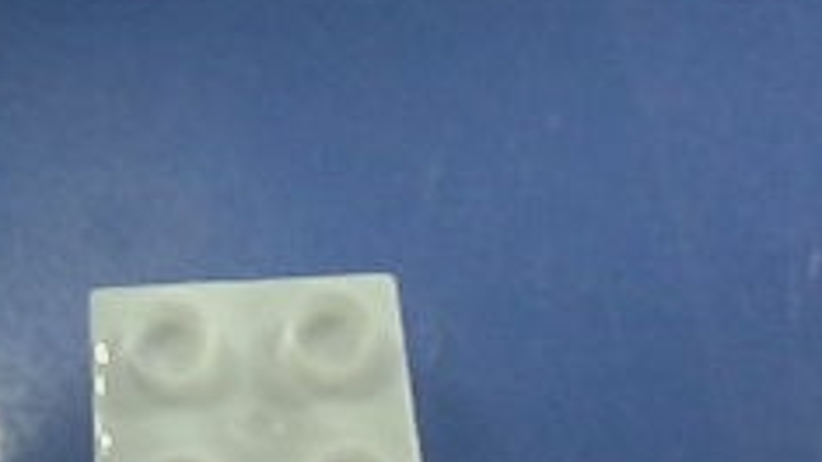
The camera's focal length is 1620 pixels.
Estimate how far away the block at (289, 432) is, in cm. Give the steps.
Real size ≈ 3.1 cm
Opposite edges: (96, 447), (414, 423)
Size in pixels = √((414 - 96)² + (447 - 423)²) = 319 px
Depth = focal length · real size / size in pixels = 1620 · 3.1 / 319 = 15.7 cm
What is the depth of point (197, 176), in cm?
19.7
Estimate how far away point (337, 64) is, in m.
0.205
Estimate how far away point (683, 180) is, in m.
0.197
